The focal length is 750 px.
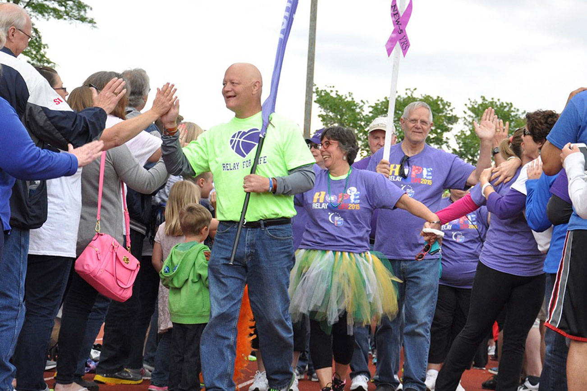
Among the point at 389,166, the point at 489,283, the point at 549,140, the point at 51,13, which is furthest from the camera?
the point at 51,13

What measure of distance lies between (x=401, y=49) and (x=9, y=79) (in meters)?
4.21

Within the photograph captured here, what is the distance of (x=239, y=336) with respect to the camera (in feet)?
19.8

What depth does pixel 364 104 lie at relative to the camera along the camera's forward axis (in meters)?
41.6

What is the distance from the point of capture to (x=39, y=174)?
381 centimetres

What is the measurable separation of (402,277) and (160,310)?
2.10 m

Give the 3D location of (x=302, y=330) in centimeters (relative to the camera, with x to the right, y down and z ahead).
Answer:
(8, 122, 676)

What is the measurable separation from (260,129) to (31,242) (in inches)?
68.7

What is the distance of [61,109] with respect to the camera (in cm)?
438

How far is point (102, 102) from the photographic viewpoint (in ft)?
15.6

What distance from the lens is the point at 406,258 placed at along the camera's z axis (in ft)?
21.1

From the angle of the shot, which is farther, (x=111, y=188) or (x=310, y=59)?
(x=310, y=59)

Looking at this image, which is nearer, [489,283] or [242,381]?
[489,283]

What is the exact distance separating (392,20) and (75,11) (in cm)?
2168

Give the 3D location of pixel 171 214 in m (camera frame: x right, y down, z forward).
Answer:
(-1.05, 0.17, 6.47)

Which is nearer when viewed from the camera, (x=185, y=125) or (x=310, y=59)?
(x=185, y=125)

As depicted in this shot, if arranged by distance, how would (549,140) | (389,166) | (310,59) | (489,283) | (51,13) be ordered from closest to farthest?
(549,140)
(489,283)
(389,166)
(310,59)
(51,13)

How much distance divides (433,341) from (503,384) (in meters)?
1.82

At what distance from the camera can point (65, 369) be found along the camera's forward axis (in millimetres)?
5391

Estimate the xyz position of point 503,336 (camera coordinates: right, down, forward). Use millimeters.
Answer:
(1579, 1058, 5633)

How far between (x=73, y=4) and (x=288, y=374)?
938 inches

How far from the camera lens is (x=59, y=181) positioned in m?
5.05

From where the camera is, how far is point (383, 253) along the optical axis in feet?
21.5
